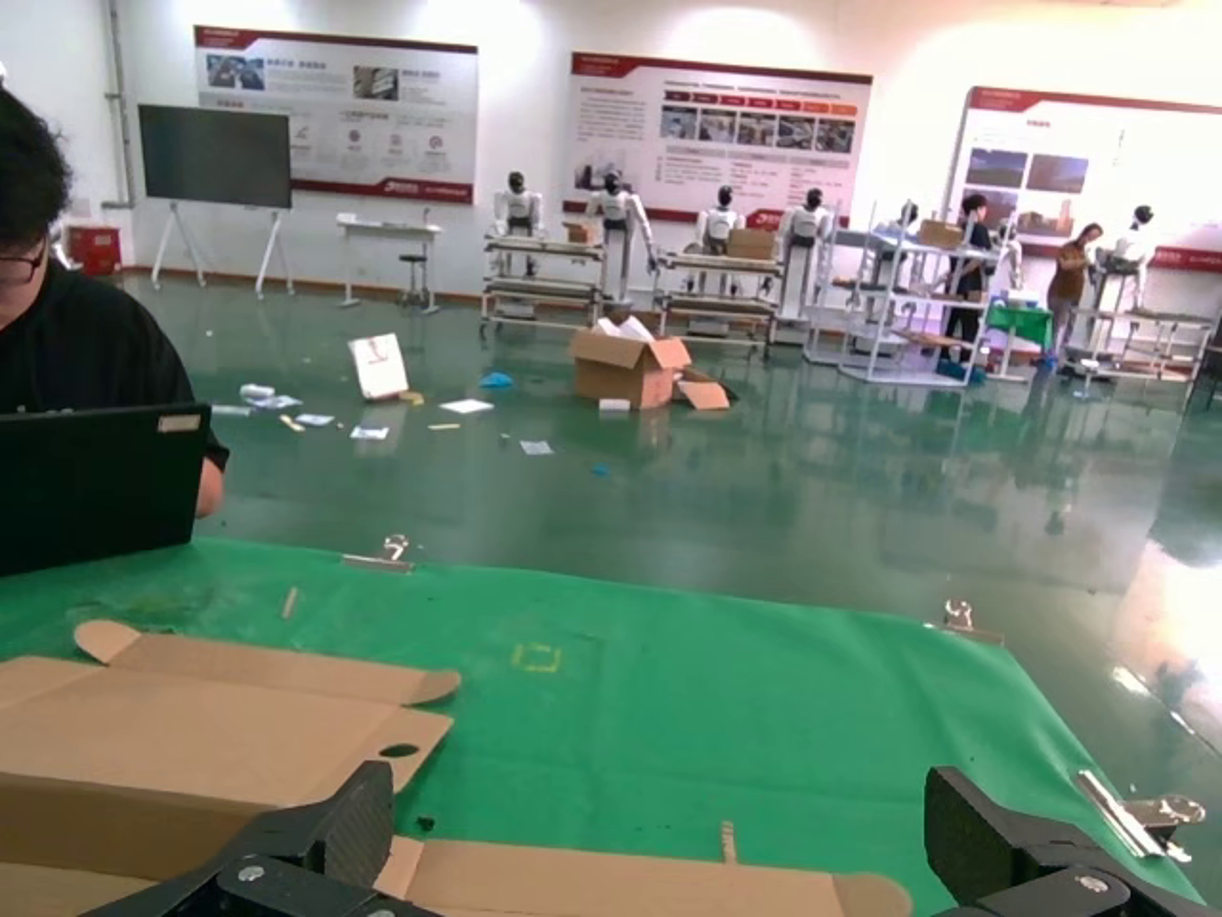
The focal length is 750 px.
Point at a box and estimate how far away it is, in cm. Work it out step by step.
Pixel: (613, 367)
Edges: (575, 365), (672, 375)
Span in the image = sqrt((672 - 575)**2 + (375 - 365)**2) = 98 px
Physical span ~ 57.6 cm
Distance = focal length * physical span / span in the image = 750 * 57.6 / 98 = 440.8 cm
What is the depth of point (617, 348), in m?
4.232
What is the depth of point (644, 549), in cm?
268.6
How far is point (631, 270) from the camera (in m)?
6.137
